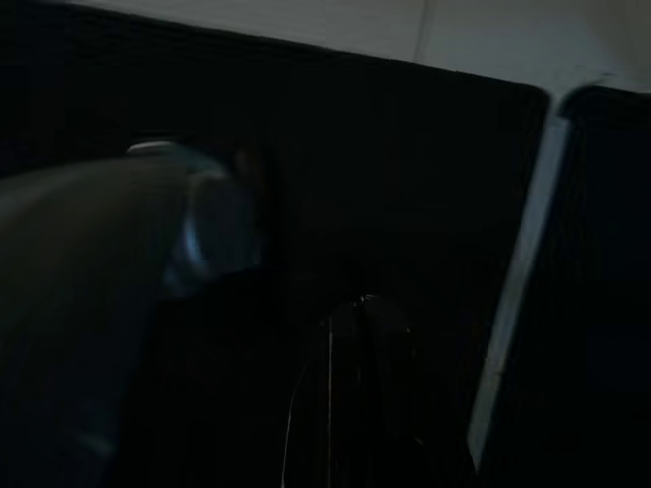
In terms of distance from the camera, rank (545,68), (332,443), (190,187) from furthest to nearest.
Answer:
1. (545,68)
2. (190,187)
3. (332,443)

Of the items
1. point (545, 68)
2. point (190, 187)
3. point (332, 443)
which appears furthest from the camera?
point (545, 68)

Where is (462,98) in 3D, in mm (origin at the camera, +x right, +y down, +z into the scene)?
(184, -191, 555)

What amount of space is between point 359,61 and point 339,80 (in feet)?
0.12

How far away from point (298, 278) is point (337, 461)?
531mm

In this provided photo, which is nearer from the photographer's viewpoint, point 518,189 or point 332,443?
point 332,443

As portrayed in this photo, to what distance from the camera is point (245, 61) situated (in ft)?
1.83

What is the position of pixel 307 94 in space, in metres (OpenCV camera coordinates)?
(-0.025, -0.198, 0.561)

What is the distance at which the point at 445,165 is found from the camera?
1.873 feet

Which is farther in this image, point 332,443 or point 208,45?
point 208,45

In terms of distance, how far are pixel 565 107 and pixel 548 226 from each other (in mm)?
159

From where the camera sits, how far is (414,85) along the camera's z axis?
0.56 m

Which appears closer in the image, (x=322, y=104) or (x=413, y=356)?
(x=413, y=356)

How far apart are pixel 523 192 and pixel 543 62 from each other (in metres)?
0.17

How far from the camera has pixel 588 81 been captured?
0.54 meters

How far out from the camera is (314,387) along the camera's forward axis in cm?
7.5

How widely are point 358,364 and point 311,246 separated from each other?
511mm

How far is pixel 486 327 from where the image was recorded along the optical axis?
60.4 cm

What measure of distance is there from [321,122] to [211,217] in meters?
0.35

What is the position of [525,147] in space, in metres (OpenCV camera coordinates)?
(0.271, -0.124, 0.558)

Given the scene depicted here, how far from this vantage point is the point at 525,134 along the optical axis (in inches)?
21.84

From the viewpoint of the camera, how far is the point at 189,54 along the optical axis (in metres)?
0.56

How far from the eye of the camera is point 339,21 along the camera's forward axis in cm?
54.6
